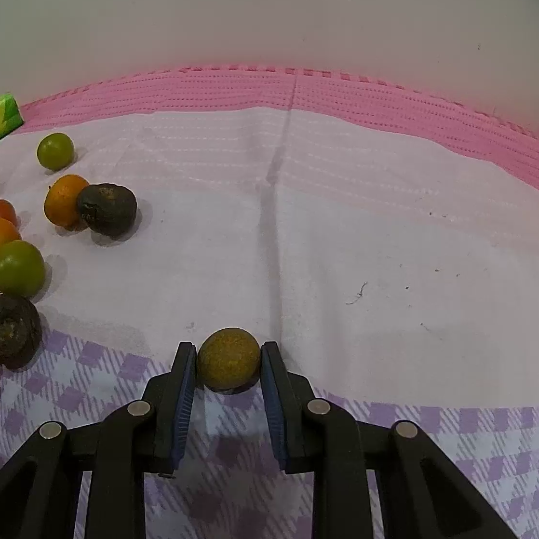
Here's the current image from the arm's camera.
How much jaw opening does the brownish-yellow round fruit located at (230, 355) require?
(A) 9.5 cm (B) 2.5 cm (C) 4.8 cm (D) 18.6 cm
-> (B) 2.5 cm
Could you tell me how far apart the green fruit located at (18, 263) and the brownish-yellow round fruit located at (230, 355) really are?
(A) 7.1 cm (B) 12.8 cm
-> (B) 12.8 cm
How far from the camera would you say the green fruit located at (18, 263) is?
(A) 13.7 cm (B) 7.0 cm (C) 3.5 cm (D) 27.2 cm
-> (A) 13.7 cm
